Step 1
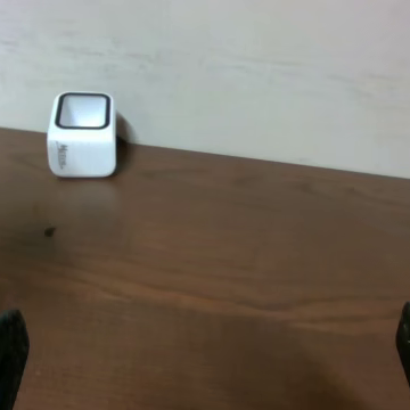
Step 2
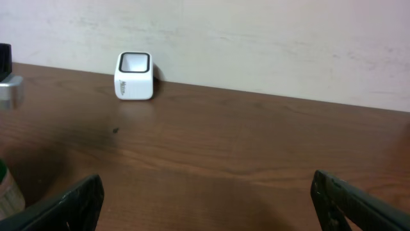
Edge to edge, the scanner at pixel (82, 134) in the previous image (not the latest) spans nine centimetres.
